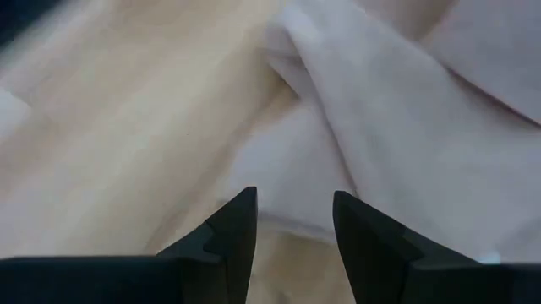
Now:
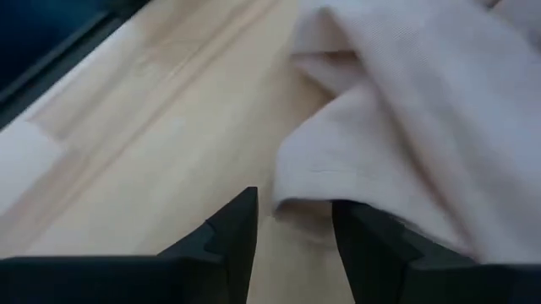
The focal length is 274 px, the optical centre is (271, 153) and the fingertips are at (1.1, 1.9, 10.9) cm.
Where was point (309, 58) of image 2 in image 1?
[275, 58]
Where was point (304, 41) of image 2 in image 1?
[272, 43]
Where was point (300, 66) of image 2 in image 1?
[268, 61]
